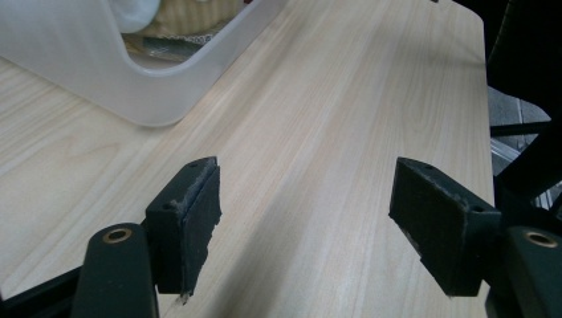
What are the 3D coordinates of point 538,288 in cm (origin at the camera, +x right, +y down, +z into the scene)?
(4.4, 2.2, 4.9)

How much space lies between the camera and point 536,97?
1.364 m

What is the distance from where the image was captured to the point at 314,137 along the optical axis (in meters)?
0.200

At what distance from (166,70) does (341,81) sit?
0.514ft

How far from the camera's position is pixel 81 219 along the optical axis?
0.134 meters

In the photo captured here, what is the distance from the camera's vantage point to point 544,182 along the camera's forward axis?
16.07 inches

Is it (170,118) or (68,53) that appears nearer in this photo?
(68,53)

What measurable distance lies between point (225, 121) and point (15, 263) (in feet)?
0.399

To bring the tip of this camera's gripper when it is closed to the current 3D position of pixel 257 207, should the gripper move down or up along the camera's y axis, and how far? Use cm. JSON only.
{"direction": "down", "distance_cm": 1.9}

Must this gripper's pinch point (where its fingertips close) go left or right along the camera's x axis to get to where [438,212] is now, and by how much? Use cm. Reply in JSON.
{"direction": "right", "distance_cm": 3.2}

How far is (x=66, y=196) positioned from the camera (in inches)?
5.39

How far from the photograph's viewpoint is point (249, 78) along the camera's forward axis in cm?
21.5

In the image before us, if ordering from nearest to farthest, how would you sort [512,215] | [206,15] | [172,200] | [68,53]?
1. [172,200]
2. [68,53]
3. [206,15]
4. [512,215]

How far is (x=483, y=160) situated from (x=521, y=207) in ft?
0.468

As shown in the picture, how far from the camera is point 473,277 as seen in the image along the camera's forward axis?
69 mm

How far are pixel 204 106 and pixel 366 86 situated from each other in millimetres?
141

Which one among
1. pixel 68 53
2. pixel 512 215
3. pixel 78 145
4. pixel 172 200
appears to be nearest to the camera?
pixel 172 200

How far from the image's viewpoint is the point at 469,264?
0.223 feet

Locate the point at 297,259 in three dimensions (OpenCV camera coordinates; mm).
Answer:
(9, 52, 150)

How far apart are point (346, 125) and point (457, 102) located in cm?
13.8

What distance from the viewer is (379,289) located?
0.501 ft

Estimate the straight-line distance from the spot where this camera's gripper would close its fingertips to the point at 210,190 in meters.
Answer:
0.041

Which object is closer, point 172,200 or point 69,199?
point 172,200

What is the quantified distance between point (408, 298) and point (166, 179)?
146 millimetres

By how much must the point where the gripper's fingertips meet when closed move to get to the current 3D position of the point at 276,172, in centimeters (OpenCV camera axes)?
(-1.3, 0.1, 6.2)

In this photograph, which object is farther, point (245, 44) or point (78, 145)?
point (245, 44)

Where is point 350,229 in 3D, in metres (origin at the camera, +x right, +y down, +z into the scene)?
(0.040, 0.041, 0.168)
